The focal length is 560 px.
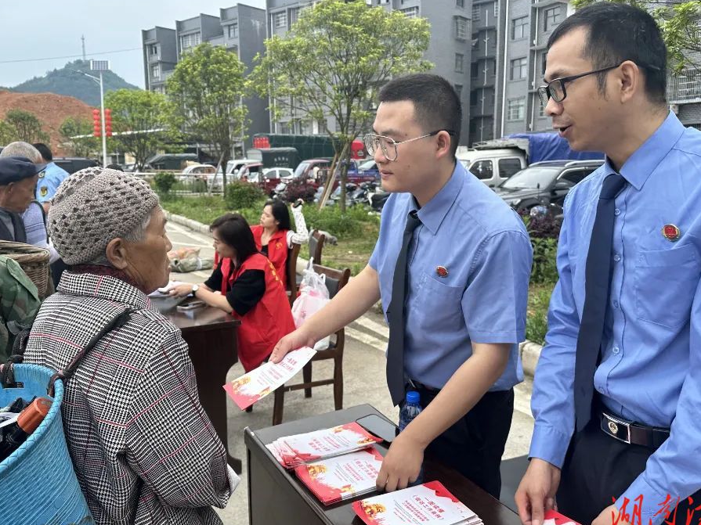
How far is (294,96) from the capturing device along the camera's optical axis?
39.0ft

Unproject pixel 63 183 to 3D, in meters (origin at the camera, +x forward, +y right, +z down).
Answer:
(1.37, -0.68, -0.19)

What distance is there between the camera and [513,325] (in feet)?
4.61

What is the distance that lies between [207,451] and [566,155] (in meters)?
15.9

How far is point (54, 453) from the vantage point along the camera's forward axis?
1053mm

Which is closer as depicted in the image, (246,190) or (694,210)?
(694,210)

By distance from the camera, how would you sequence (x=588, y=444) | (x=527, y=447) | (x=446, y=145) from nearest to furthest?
(x=588, y=444) < (x=446, y=145) < (x=527, y=447)

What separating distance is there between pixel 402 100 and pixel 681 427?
1043 mm

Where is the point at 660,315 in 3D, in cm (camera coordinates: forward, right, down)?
(110, 62, 11)

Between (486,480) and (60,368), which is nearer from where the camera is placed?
(60,368)

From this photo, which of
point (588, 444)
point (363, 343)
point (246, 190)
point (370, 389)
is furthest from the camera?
point (246, 190)

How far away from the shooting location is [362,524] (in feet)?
4.17

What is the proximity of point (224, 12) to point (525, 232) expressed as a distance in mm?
46840

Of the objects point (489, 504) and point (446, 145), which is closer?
point (489, 504)

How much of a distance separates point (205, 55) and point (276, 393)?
1541 cm

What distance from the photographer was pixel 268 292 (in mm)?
3397

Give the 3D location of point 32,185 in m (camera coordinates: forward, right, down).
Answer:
(3.54, -1.95, -0.48)

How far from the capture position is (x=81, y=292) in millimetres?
1376

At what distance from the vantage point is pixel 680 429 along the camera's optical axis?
1006 millimetres

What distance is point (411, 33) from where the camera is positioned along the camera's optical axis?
1156 centimetres

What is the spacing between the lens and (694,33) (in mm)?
4678

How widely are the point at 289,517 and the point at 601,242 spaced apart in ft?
3.44

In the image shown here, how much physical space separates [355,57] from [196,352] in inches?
372
